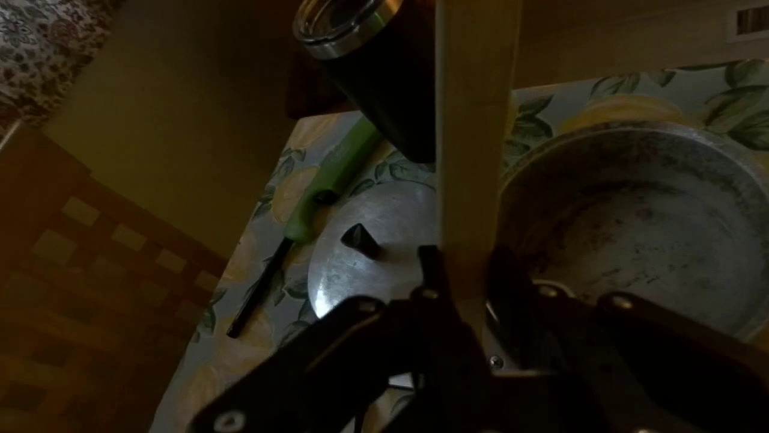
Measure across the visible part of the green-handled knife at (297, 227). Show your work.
Real size ≈ 3.5 cm
Edges: (288, 221), (313, 238)
Apparent size = √((313 − 288)² + (238 − 221)²) = 30 px
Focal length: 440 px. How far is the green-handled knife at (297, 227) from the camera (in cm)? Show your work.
Distance = focal length × real size / apparent size = 440 × 3.5 / 30 = 51.3 cm
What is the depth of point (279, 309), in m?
0.451
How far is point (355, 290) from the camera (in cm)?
37.8
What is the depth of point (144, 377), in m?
0.651
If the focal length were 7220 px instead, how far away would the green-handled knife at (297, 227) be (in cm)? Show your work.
Distance = focal length × real size / apparent size = 7220 × 3.5 / 30 = 842.3 cm
